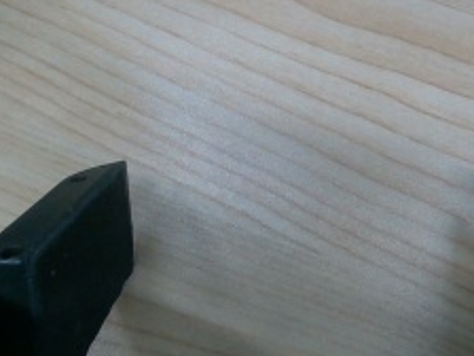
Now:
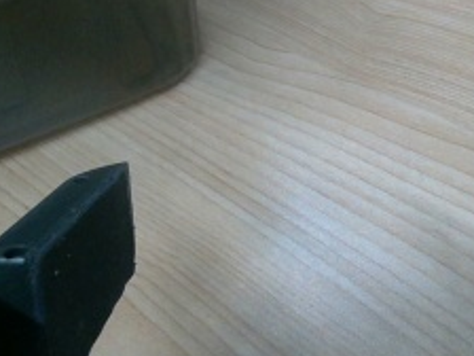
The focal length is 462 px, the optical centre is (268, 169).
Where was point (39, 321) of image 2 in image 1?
on the gripper
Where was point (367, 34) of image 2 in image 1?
out of view
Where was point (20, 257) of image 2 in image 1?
on the gripper
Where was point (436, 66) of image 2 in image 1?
out of view
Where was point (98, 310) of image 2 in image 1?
on the gripper
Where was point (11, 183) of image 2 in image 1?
out of view
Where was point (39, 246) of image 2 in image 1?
on the gripper
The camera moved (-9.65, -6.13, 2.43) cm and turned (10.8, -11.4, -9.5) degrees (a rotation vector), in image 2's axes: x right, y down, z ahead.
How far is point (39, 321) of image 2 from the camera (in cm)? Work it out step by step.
In image 1: it moves with the camera, so can't triangulate
Depth by eye ≈ 6.4 cm
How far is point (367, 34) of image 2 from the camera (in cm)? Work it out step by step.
In image 1: out of view, so can't triangulate
Depth by eye ≈ 20.8 cm
